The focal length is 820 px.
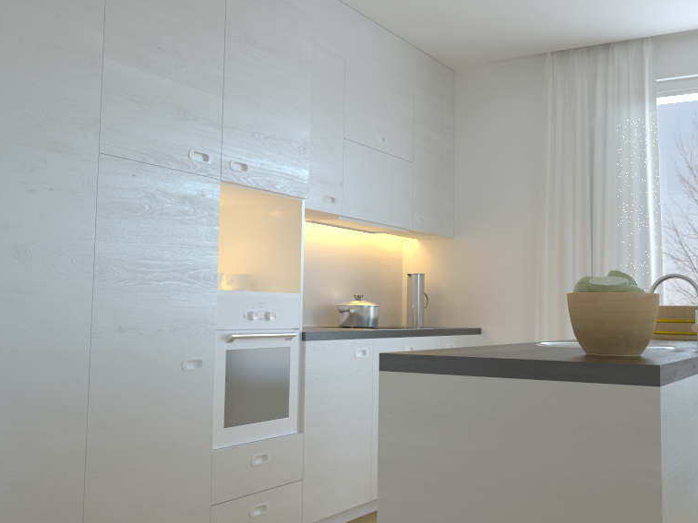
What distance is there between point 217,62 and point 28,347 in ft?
4.42

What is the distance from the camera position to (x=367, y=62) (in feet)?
15.0

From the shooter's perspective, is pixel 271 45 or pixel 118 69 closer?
pixel 118 69

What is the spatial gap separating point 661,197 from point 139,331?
3381 millimetres

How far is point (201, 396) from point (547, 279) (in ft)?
8.88

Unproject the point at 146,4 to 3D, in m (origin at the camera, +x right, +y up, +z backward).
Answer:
(-0.72, 0.91, -2.88)

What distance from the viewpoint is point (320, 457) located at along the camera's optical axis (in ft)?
12.3

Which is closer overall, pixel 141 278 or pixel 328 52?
pixel 141 278

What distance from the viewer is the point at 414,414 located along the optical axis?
69.8 inches

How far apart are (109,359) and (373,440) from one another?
5.91ft

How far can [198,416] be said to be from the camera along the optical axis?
307 cm

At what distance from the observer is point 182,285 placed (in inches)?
118

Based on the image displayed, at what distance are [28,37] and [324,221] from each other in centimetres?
229

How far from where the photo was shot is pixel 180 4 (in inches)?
119

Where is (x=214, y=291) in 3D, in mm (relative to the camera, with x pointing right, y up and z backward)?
(-517, -117, -3159)

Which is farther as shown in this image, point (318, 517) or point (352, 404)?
point (352, 404)

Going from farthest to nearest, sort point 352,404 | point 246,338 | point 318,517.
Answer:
point 352,404
point 318,517
point 246,338

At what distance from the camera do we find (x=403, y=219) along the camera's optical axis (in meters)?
4.90

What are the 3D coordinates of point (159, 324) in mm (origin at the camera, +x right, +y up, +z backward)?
(-671, -221, -2910)

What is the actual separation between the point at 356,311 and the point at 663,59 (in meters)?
2.38

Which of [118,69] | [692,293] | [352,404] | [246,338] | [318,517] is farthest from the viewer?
[692,293]

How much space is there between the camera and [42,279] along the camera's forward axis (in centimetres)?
250

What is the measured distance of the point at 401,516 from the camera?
1.77m
